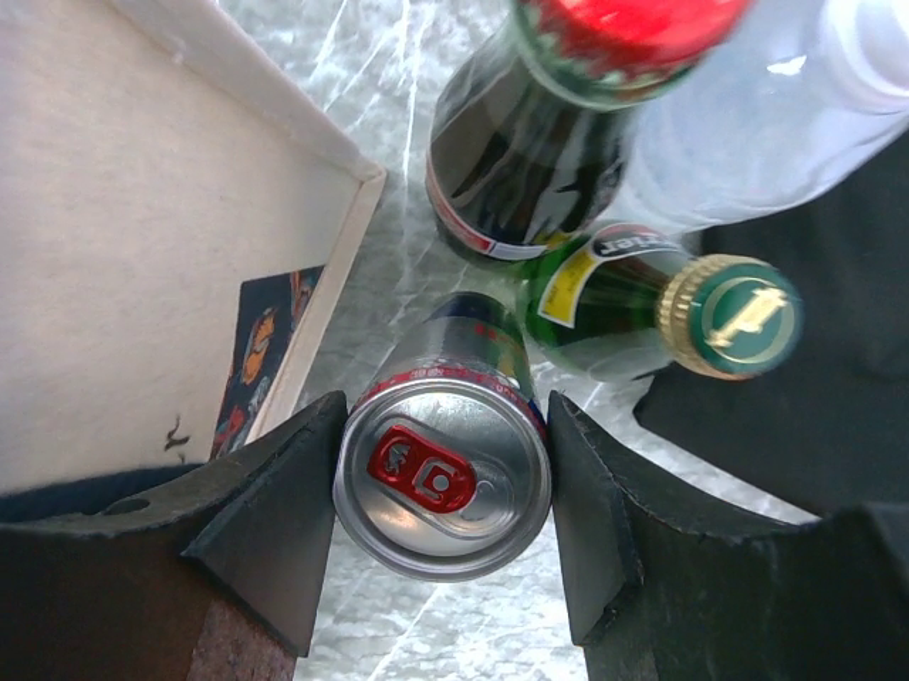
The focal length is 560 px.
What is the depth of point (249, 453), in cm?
10.2
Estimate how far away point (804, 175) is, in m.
0.150
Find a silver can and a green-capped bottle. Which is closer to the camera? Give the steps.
Silver can: at (443, 481), depth ~ 12.3 cm
Green-capped bottle: at (619, 304), depth ~ 16.8 cm
Depths: 12.3 < 16.8
Closer to the camera: silver can
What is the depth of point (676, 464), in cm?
32.0
